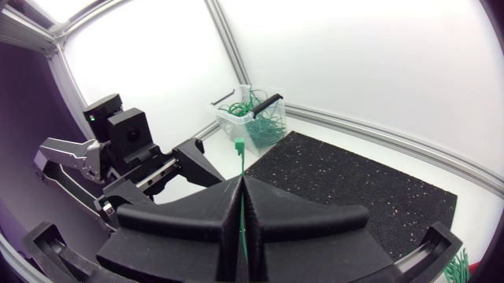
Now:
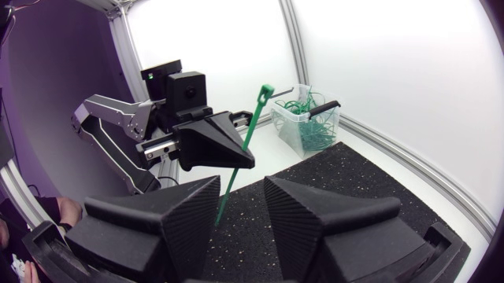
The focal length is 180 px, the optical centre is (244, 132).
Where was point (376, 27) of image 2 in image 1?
[307, 13]
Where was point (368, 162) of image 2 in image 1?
[324, 144]
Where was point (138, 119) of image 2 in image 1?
[90, 162]
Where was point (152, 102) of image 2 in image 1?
[99, 144]
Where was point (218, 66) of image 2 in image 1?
[160, 85]
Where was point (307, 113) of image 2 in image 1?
[251, 113]
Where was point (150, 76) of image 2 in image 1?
[92, 118]
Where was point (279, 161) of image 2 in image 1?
[237, 164]
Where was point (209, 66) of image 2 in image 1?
[149, 86]
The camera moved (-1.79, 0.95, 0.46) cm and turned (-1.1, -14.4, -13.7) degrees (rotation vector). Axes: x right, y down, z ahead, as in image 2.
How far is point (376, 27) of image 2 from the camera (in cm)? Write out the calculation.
Match in image 1: (307, 13)
Lens distortion: too large to triangulate
Estimated depth ≈ 34.5 cm
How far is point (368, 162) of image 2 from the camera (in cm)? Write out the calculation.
Match in image 1: (324, 144)
Lens distortion: too large to triangulate
Estimated depth ≈ 43.5 cm
